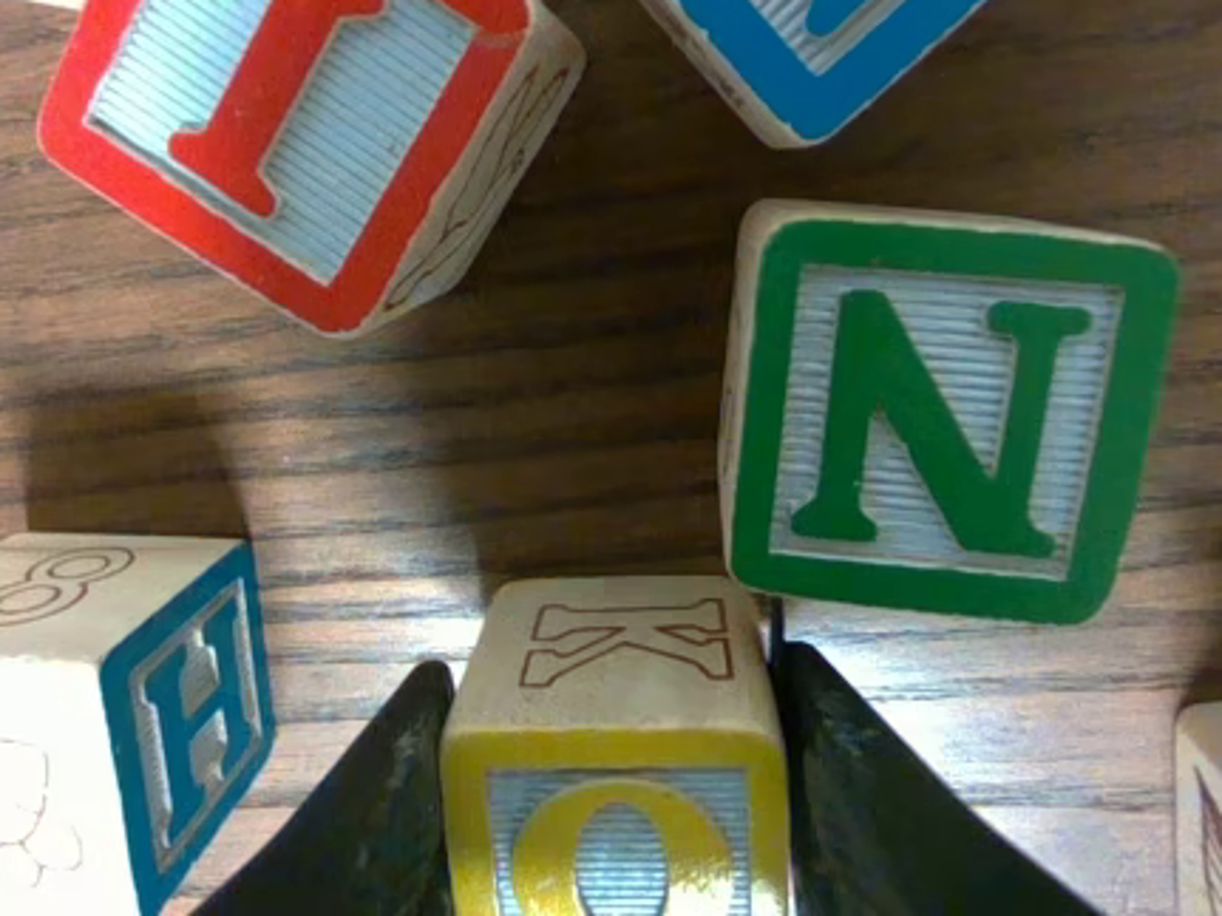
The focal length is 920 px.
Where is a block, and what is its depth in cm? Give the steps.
Pixel: (948, 367)
Edge pixels: (727, 388), (1147, 435)
Size in pixels = √((1147 − 727)² + (435 − 388)²) = 423 px
Actual size ≈ 3.1 cm
Distance = focal length × actual size / size in pixels = 920 × 3.1 / 423 = 6.7 cm
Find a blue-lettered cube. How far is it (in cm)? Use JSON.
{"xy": [46, 718], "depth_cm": 8.4}
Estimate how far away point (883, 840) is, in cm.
6.2
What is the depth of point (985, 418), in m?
0.067
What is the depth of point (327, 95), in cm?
6.7
